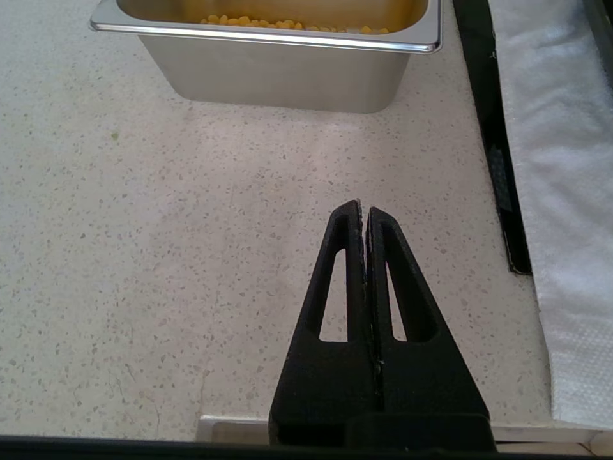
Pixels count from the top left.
[request] Let me know the depth of point 214,63.
[reply] Approximately 31.8 centimeters.
[request] What's the as-the-crow-flies distance from point 214,63 to the counter near 99,223?
[reply] Approximately 15.0 centimeters.
[request] What distance is point 32,425 from the camera at?
[reply] Approximately 25.3 centimeters.
